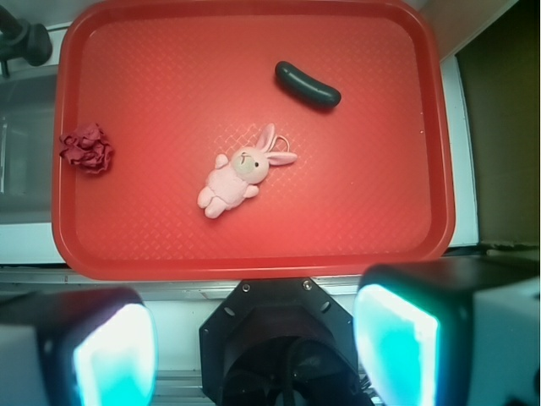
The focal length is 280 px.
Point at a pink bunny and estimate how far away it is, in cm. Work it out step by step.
Pixel: (232, 182)
Opposite edges: (198, 199), (276, 151)
Size in pixels = sqrt((276 - 198)**2 + (199 - 151)**2) = 92 px
Real size ~ 9.0 cm
Depth = focal length * real size / size in pixels = 280 * 9.0 / 92 = 27.4 cm
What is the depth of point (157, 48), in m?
0.298
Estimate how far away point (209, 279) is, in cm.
27.3
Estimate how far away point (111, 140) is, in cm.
29.0
